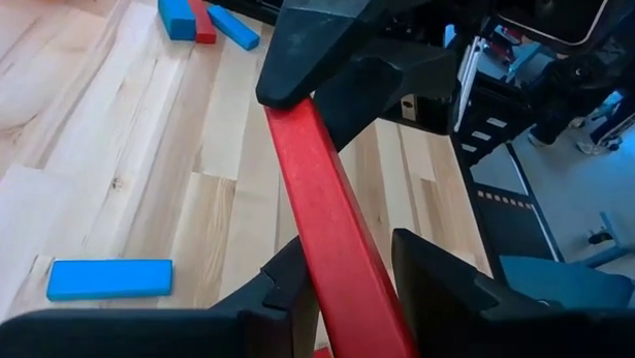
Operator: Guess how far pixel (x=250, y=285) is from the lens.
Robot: That's 6.6 cm.
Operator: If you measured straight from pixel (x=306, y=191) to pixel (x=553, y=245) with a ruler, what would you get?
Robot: Roughly 210.9 cm.
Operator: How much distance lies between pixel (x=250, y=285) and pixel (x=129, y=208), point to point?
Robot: About 25.9 cm.
